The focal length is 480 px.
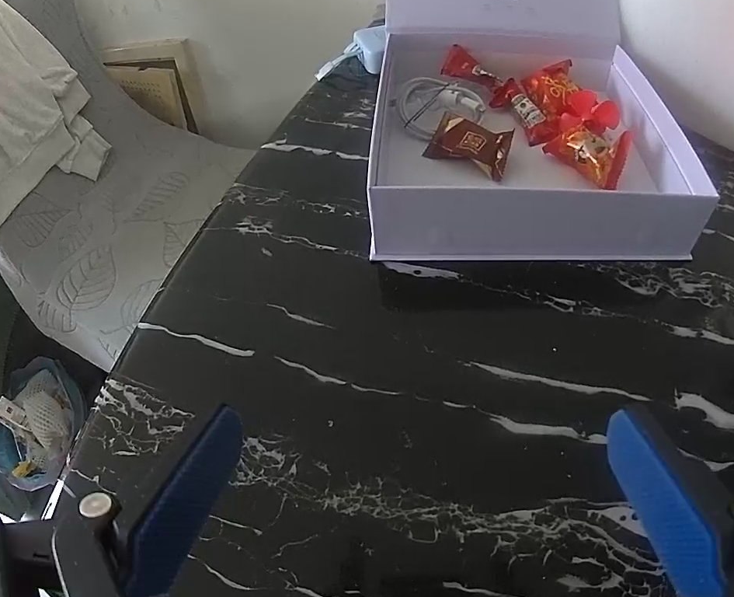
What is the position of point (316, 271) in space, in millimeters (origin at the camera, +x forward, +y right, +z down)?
(301, -32, -17)

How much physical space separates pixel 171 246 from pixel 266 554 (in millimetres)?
619

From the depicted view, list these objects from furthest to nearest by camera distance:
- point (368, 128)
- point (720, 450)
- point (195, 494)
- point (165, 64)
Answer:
point (165, 64) → point (368, 128) → point (720, 450) → point (195, 494)

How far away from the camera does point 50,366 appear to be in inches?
31.69

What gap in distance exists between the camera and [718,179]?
0.320 meters

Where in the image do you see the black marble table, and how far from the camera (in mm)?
(443, 388), 247 mm

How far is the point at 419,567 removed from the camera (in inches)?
7.65

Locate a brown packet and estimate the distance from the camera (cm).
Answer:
(471,147), 33.3 cm

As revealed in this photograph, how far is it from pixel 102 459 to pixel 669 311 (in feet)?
1.163

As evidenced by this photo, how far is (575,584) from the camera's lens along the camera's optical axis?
17.8 centimetres

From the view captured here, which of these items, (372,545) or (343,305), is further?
(343,305)

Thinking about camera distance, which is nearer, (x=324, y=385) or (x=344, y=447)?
(x=344, y=447)

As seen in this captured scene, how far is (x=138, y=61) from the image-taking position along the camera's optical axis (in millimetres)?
848

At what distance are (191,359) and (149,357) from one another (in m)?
0.031

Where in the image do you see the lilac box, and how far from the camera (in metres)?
(533, 201), 0.251 metres

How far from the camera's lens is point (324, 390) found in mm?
253

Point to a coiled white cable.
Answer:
(432, 100)

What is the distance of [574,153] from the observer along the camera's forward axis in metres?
0.315

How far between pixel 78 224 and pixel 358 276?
25.92 inches

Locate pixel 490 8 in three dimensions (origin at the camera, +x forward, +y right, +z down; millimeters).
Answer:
(362, 105, -261)

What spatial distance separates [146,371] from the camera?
26.9 cm
